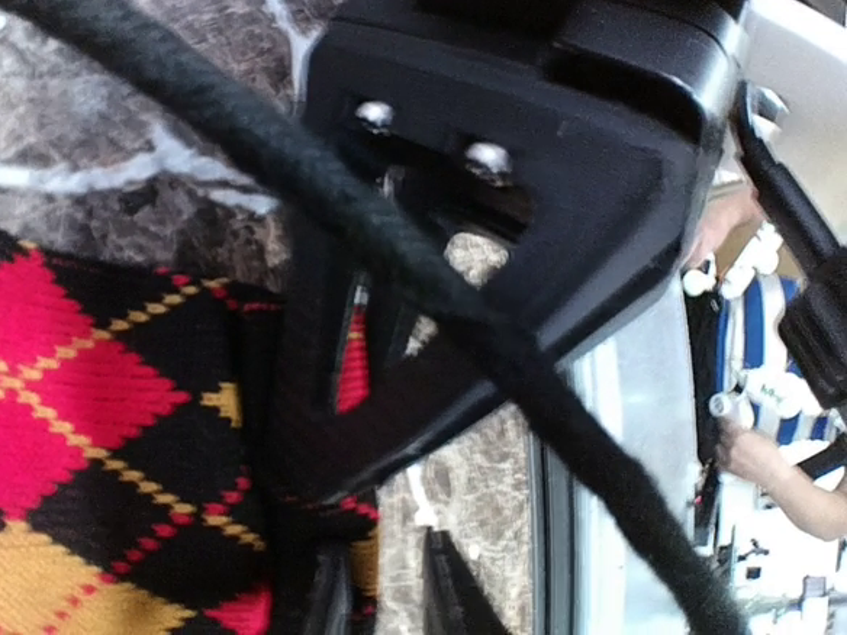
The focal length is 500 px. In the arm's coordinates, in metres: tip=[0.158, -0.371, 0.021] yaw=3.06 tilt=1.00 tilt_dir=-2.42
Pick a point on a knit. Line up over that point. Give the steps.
Knit: pixel (94, 395)
Going straight down, the gripper lands at: (382, 552)
Gap right in the picture ~ -0.055 m
Gap up in the picture ~ 0.032 m
Picture right, in the arm's axes = (cos(yaw), sin(yaw)) = (cos(3.06), sin(3.06)) = (-0.997, 0.082)
Picture up, in the arm's axes = (-sin(yaw), cos(yaw)) = (-0.082, -0.997)
Move = gap right * picture right + gap up * picture up = -0.055 * (-0.997, 0.082) + 0.032 * (-0.082, -0.997) = (0.052, -0.036) m
Target = tip + move = (0.158, -0.371) + (0.052, -0.036) = (0.210, -0.407) m
Distance to move = sqrt(0.052**2 + (-0.036)**2) = 0.063 m
Lined up already (within 0.02 m)? 0.063 >= 0.02, so no
